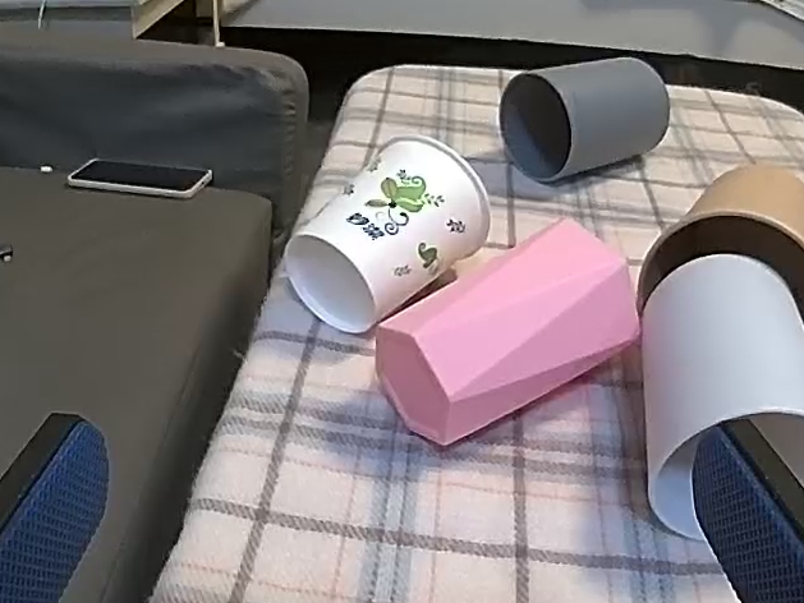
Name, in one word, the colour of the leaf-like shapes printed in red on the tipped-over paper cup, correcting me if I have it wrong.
Green
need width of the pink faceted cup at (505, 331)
about 59 millimetres
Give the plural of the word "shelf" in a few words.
The plural is "shelves".
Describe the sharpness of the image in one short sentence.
The image is a little soft and grainy, but the main objects are still clear.
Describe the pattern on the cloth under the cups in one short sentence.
The cloth has a plaid pattern of crossing grey, bluish and pinkish lines on a pale background.
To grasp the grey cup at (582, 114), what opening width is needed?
about 70 millimetres
